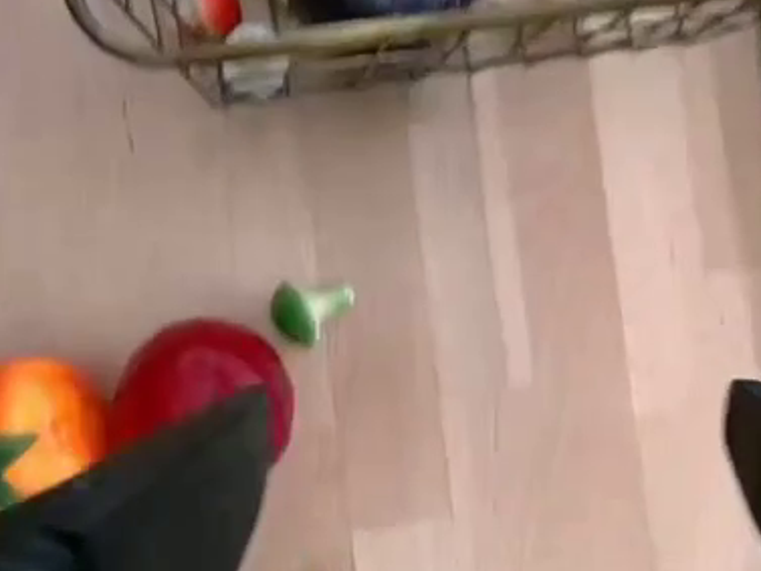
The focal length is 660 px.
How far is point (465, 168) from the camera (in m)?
0.312
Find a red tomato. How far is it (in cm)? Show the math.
Pixel: (206, 358)
Endpoints: (120, 383), (293, 391)
Span in the image = √((293 - 120)² + (391 - 383)²) = 173 px
Actual span ≈ 6.3 cm
Distance = focal length · actual span / span in the image = 660 · 6.3 / 173 = 24.0 cm
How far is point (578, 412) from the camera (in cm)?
31.5
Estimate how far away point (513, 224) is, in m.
0.315
